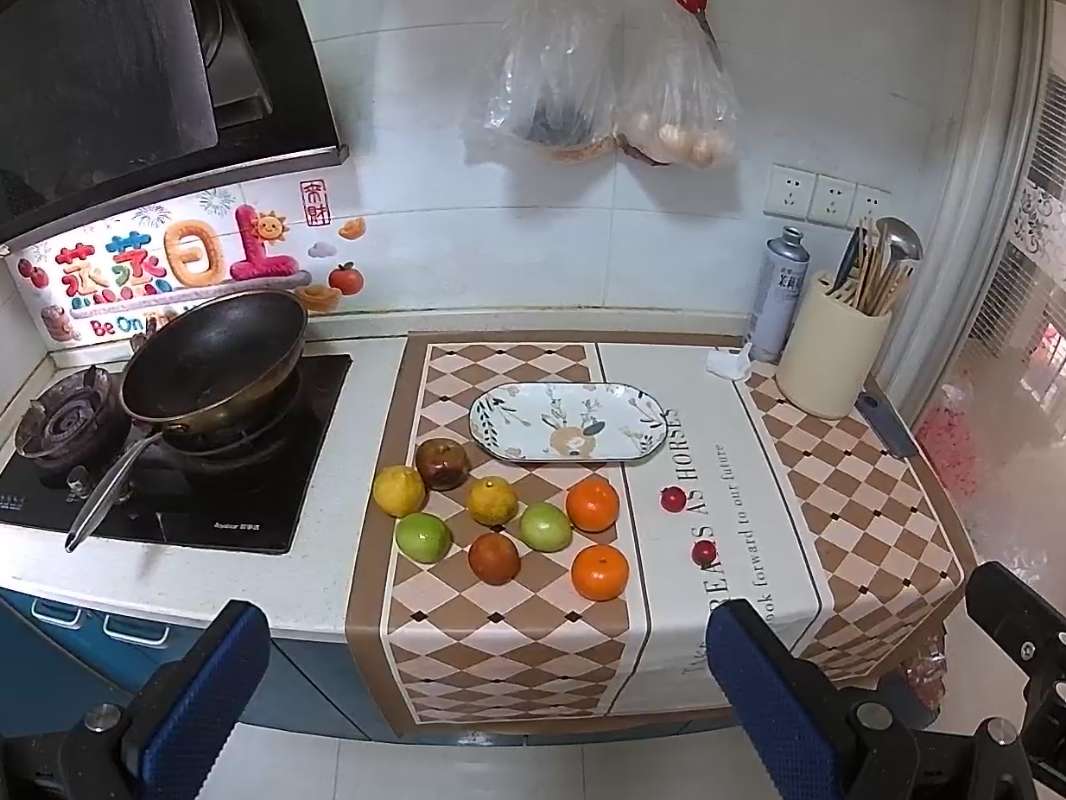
Input: I'd like to know the width of the orange at (600,568). Use millimeters.
Output: roughly 66 millimeters
Input: How far into the scene is the orange at (600,568), counting from the camera? Use millimeters.
Output: roughly 558 millimeters
Input: Can you see whether the stove at (240,498) or the wok at (212,370) is farther from the camera?
Output: the wok
